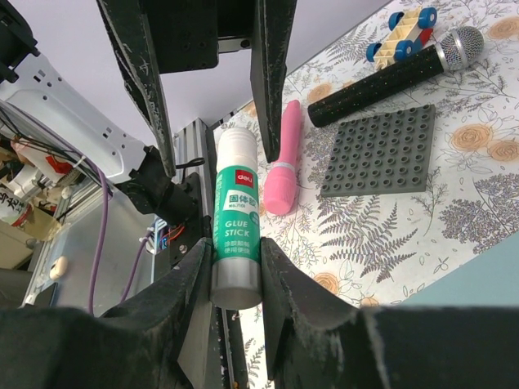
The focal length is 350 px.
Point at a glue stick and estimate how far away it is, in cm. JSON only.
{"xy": [236, 278], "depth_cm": 12.4}
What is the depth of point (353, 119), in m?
0.506
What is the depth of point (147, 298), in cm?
8.2
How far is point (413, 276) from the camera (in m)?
0.346
